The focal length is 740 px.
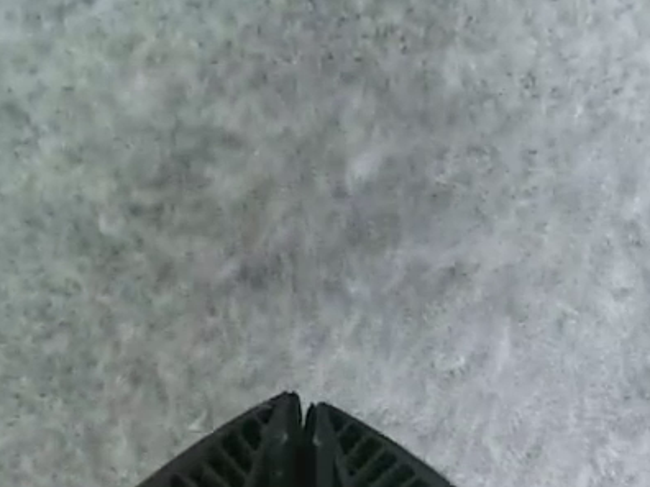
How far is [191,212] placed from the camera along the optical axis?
0.152 metres

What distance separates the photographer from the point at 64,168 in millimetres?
150

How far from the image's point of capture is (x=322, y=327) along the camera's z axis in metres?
0.156

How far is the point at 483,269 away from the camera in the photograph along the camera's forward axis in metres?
0.159

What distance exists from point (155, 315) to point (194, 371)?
0.046ft

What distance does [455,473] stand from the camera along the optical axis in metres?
0.160

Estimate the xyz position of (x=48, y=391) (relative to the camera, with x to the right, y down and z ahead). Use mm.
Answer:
(-56, 30, 150)

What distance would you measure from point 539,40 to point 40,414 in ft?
0.423

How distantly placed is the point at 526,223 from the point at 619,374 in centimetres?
4.0

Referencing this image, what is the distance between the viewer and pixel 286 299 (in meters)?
0.155

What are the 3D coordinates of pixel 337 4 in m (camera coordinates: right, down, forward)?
(0.003, -0.048, 0.155)

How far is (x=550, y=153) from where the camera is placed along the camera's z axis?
0.527ft

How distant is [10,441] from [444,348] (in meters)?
0.091

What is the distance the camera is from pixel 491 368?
16.0 cm

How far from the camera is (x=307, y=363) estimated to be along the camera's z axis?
0.156 m

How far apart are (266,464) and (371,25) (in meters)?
0.091

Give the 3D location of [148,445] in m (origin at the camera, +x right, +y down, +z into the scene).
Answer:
(-0.036, 0.042, 0.152)

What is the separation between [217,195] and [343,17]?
45mm
